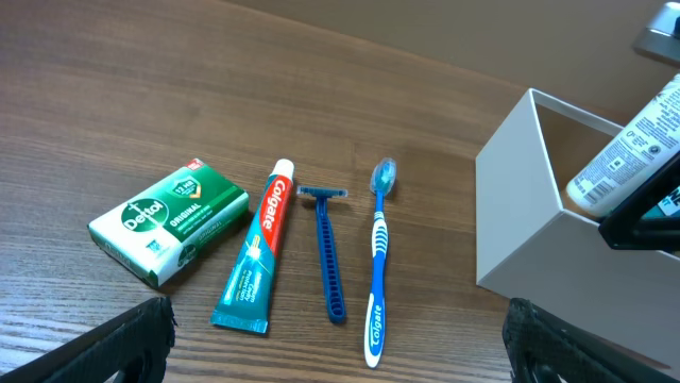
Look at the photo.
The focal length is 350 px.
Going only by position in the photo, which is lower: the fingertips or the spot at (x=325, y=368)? The spot at (x=325, y=368) is lower in the photo.
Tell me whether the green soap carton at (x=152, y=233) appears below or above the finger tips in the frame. The green soap carton at (x=152, y=233) appears above the finger tips in the frame.
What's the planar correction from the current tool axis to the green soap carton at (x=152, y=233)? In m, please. Move 0.117 m to the left and 0.045 m down.
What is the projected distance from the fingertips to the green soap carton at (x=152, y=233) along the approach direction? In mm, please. 109 mm from the fingertips.
